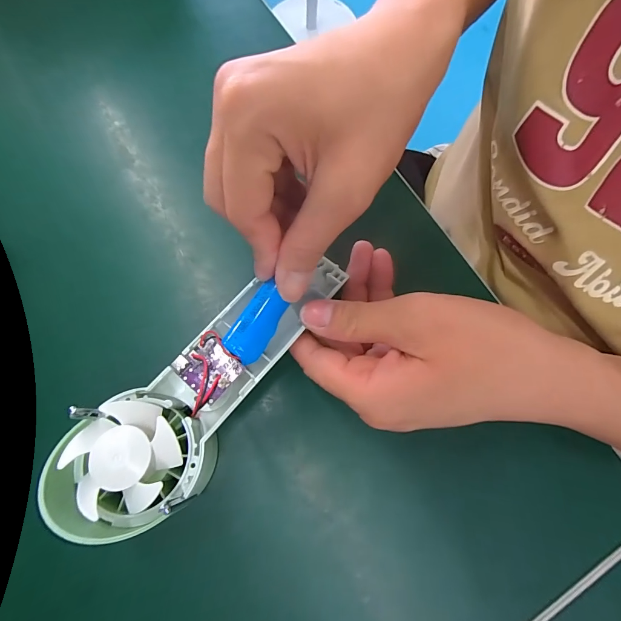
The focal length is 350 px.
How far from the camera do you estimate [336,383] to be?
0.168 m

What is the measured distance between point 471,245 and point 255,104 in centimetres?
19.0

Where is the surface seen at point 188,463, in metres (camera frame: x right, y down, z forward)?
(-0.058, 0.073, 0.165)

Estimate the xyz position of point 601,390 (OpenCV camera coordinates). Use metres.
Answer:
(0.122, 0.033, 0.146)

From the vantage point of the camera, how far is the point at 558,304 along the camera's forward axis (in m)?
0.229

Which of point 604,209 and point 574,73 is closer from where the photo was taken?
point 574,73

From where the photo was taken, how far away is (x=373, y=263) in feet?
0.663

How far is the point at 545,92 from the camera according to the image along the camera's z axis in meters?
0.157

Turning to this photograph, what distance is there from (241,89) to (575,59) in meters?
0.143

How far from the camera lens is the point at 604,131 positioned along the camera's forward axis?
0.166 m

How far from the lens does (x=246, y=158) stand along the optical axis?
0.429 ft

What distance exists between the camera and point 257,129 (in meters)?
0.126

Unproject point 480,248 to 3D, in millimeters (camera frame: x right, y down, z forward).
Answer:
(121, -44, 248)

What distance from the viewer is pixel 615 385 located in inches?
5.80

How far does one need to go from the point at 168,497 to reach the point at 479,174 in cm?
27.0

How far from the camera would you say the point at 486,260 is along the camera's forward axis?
250 mm

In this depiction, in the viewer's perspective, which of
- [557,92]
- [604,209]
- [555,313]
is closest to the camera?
[557,92]

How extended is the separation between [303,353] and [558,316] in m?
0.175

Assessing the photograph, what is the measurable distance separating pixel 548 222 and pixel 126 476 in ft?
0.799

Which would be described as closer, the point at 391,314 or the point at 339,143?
the point at 339,143

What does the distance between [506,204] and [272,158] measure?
15.1 cm

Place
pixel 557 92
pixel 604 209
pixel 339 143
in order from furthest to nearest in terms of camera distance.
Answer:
1. pixel 604 209
2. pixel 557 92
3. pixel 339 143

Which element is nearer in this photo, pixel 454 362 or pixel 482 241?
pixel 454 362
